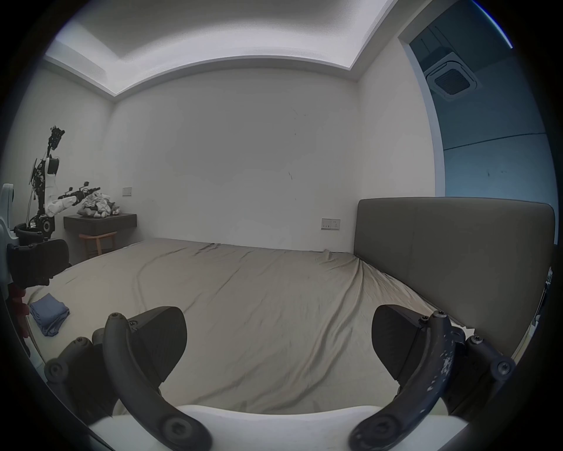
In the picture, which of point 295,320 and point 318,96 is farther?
point 318,96

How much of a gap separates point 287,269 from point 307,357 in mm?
652

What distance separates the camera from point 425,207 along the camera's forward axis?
2.016ft

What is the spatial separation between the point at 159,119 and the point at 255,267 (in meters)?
1.82

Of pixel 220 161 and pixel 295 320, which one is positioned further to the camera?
pixel 220 161

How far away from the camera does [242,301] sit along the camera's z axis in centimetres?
61.7

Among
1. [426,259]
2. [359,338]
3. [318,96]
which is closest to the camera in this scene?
[359,338]

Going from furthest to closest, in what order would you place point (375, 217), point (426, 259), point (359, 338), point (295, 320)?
point (375, 217), point (426, 259), point (295, 320), point (359, 338)

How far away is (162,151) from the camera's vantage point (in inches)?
50.23

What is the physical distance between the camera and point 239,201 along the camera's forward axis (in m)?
1.38

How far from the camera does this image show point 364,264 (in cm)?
112.2

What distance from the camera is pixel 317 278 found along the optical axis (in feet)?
2.91

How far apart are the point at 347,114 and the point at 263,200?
1.18 meters

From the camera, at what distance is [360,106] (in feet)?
4.26

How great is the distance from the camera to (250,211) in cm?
139.5

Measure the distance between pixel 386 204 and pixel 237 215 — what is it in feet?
3.80

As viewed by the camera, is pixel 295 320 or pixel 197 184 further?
pixel 197 184

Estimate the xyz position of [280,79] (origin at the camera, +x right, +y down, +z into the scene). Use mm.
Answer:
(-11, -1454, 1236)

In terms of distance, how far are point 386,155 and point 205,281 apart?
4.709ft

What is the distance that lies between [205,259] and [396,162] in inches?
57.33

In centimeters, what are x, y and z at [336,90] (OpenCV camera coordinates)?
(55.5, -137.0, 126.8)

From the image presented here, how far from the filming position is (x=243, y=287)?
73.5 centimetres

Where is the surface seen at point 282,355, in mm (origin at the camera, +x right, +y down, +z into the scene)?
(2, 349, 361)
